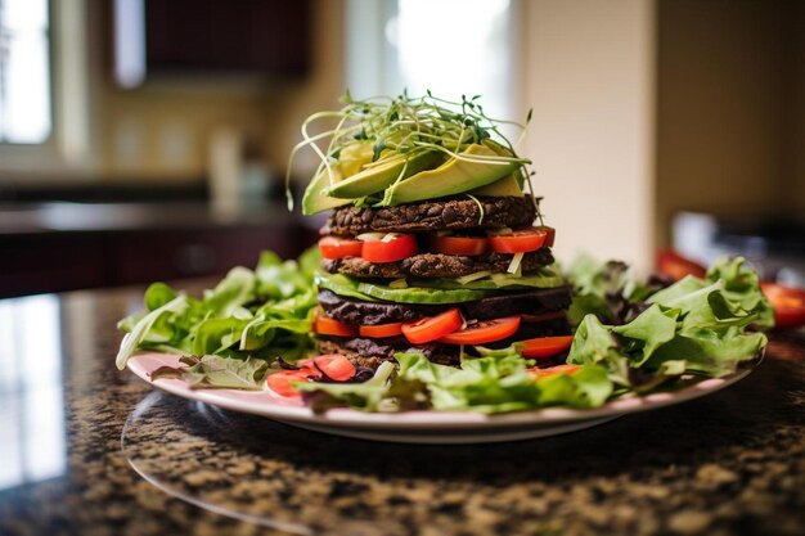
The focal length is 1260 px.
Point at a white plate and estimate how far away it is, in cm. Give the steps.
Location: (417, 420)
Edges: (129, 364), (746, 374)
Span in pixels = √((746 - 129)² + (374 - 364)²) = 617 px
Real span ≈ 23.3 cm
Depth = focal length × real span / span in pixels = 1260 × 23.3 / 617 = 47.6 cm
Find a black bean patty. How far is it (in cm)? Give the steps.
Location: (430, 310)
Edges: (324, 310), (569, 302)
Span in pixels = √((569 - 324)² + (310 - 302)²) = 245 px
Real span ≈ 11.1 cm
Depth = focal length × real span / span in pixels = 1260 × 11.1 / 245 = 57.1 cm
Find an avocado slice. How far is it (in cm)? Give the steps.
Location: (449, 178)
Edges: (381, 202), (520, 163)
Span in pixels = √((520 - 381)² + (202 - 163)²) = 144 px
Real span ≈ 6.4 cm
Depth = focal length × real span / span in pixels = 1260 × 6.4 / 144 = 56.0 cm
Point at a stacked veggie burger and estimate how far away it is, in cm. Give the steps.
Location: (428, 237)
Edges: (346, 98), (524, 355)
Span in pixels = √((524 - 346)² + (355 - 98)²) = 313 px
Real span ≈ 14.2 cm
Depth = focal length × real span / span in pixels = 1260 × 14.2 / 313 = 57.2 cm
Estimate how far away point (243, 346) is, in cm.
59.2
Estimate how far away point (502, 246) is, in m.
0.567
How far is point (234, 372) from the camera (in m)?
0.533
